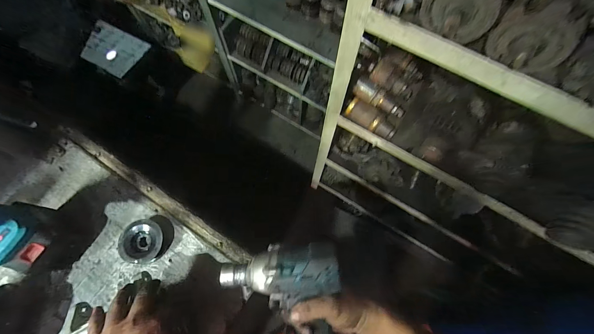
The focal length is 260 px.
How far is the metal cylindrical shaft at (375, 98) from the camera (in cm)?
65.2
